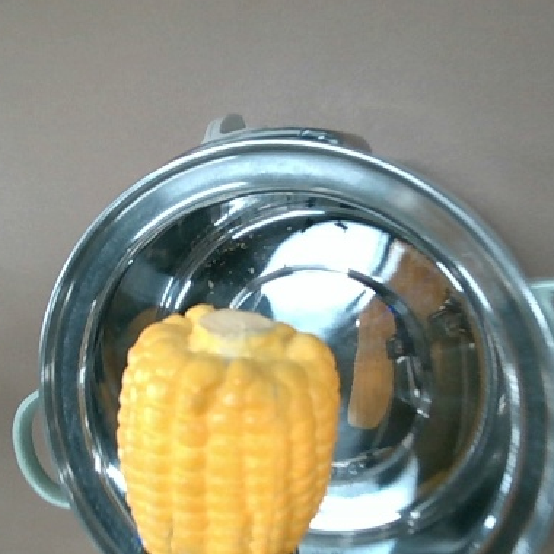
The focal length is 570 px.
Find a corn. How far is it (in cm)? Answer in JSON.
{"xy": [229, 392], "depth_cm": 11.3}
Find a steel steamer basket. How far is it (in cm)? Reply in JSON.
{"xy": [258, 252], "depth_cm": 30.5}
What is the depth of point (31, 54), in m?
0.404
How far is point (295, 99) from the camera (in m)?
0.348
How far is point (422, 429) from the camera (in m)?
0.314
